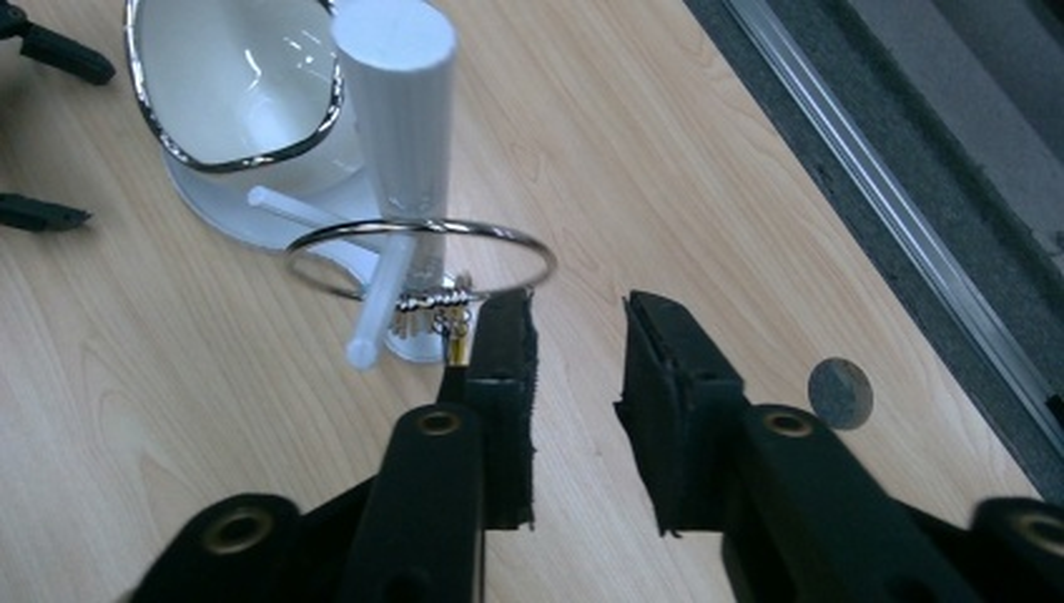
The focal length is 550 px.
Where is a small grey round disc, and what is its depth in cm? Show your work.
Location: (841, 390)
Edges: (840, 358), (840, 428)
Size in pixels = 428 - 358 = 70 px
True size ≈ 4.8 cm
Depth = focal length * true size / size in pixels = 550 * 4.8 / 70 = 37.7 cm
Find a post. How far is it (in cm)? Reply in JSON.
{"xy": [395, 114], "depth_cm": 9.7}
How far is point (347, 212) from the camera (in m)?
0.332
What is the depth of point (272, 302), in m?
0.324
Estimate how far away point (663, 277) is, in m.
0.369
